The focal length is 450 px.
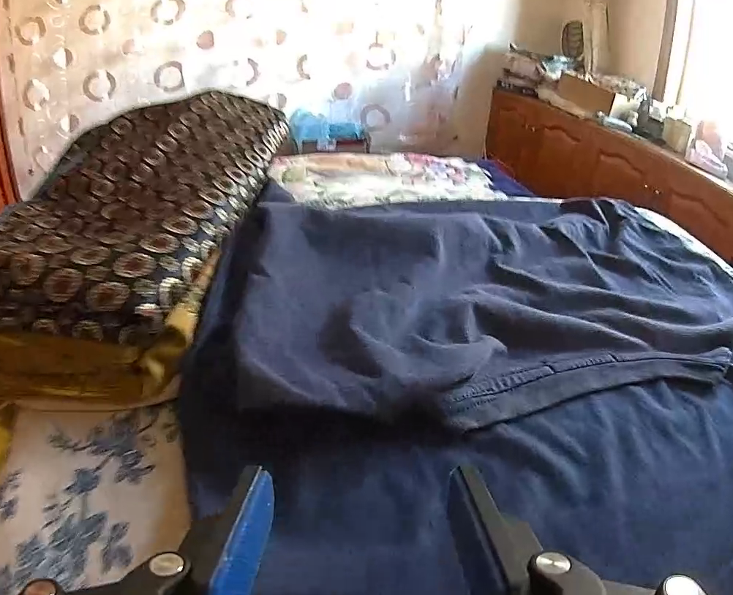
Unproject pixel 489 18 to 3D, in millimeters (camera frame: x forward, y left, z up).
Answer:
(1897, -605, 1433)

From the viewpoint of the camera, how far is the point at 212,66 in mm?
1688

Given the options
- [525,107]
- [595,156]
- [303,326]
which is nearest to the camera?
[303,326]

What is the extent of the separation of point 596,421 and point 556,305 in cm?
9.8

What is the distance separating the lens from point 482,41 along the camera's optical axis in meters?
1.957

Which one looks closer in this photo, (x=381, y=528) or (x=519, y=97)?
(x=381, y=528)

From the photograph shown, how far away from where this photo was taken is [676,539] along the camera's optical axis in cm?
13.7

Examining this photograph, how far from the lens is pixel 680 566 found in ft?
0.410

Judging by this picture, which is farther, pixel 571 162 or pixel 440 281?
pixel 571 162

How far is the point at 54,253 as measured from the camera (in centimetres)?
16.2

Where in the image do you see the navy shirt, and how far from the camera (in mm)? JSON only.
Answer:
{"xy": [477, 308], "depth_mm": 250}

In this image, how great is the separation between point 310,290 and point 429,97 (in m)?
2.090

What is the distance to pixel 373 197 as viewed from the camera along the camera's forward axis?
46.18 inches

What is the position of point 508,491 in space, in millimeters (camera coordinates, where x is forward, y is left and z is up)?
(167, -60, -79)

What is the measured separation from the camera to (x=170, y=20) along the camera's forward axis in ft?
4.938

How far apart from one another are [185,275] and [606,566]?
214 mm

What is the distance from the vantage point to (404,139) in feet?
6.982

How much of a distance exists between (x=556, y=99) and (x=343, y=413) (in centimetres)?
203.3
